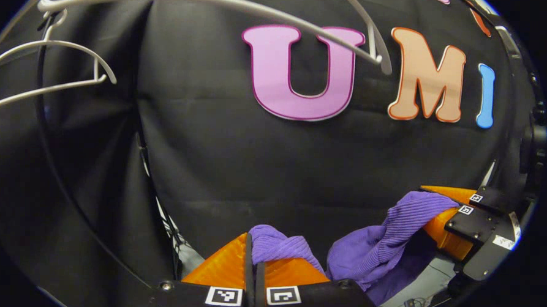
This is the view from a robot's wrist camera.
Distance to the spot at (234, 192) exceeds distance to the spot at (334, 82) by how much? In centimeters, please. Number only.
9
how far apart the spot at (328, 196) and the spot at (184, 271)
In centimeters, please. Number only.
85
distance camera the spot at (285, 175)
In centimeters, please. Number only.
54
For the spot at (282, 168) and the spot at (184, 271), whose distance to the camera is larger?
spot at (184, 271)
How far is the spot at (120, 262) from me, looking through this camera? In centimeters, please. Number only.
37
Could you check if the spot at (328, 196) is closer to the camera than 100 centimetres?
Yes
